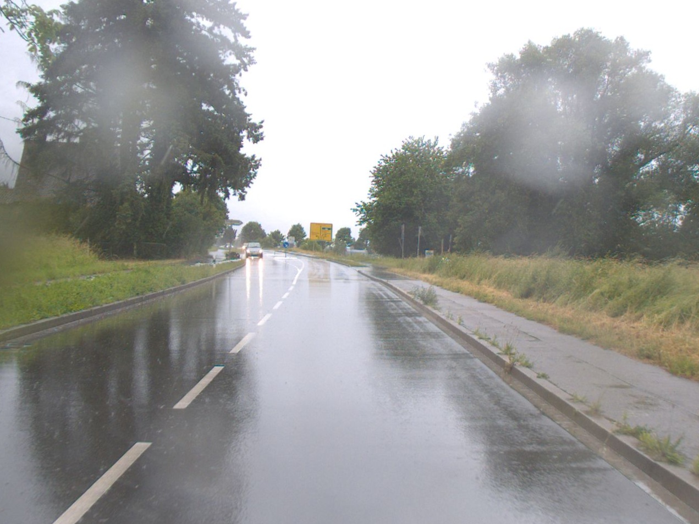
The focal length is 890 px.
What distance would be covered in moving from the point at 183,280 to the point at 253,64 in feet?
132

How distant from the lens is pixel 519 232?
6902cm

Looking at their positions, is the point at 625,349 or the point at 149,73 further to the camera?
the point at 149,73

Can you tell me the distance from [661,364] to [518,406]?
3.60 metres

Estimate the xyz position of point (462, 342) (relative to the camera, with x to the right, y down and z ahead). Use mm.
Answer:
(1888, 1279, 14788)

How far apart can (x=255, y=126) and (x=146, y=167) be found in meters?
13.4

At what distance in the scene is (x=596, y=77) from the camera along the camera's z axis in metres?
65.8

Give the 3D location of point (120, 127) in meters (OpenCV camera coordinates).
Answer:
(-15.38, -8.64, 59.88)

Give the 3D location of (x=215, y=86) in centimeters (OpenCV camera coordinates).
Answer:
(-858, -1074, 5696)

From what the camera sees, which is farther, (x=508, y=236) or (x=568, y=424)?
(x=508, y=236)

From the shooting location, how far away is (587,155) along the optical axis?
6974 cm

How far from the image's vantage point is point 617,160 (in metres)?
71.2

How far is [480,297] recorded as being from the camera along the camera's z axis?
24.8m

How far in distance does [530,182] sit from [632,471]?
6380cm

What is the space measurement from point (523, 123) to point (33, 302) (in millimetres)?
60565

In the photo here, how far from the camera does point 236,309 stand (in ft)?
201

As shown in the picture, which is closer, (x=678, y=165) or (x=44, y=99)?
(x=44, y=99)

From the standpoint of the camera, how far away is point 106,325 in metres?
20.9

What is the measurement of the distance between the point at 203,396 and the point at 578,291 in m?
12.5

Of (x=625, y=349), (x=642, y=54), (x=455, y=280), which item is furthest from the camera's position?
(x=642, y=54)

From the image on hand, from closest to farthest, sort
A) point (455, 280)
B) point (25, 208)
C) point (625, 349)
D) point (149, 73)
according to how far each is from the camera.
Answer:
point (625, 349) → point (455, 280) → point (149, 73) → point (25, 208)

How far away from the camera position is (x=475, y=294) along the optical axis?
86.6 ft

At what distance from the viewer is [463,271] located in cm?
3473
